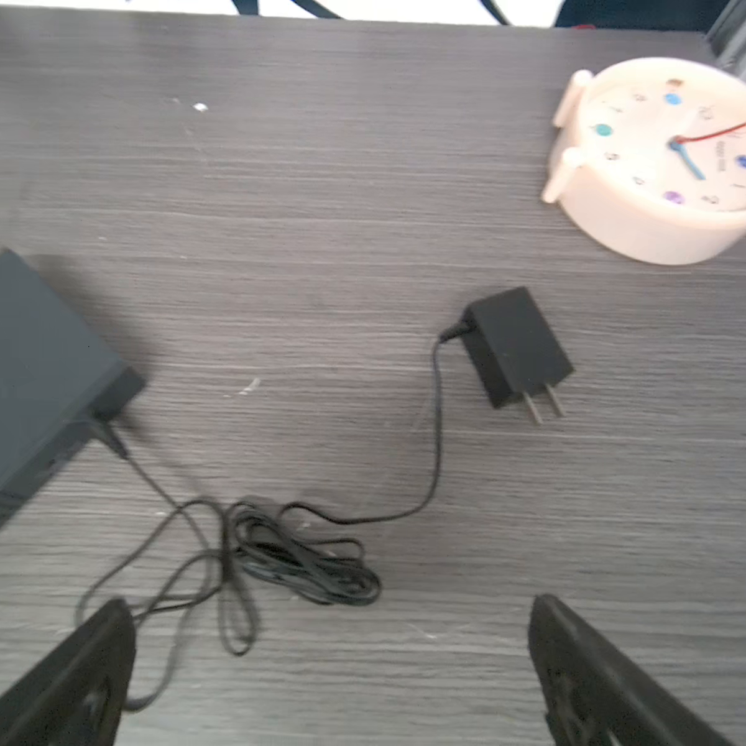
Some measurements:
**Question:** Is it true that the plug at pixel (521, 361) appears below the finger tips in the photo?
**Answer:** no

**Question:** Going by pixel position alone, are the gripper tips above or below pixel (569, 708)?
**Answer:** above

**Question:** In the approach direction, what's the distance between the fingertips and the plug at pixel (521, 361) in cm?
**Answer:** 12.0cm

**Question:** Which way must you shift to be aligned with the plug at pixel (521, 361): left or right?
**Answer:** right

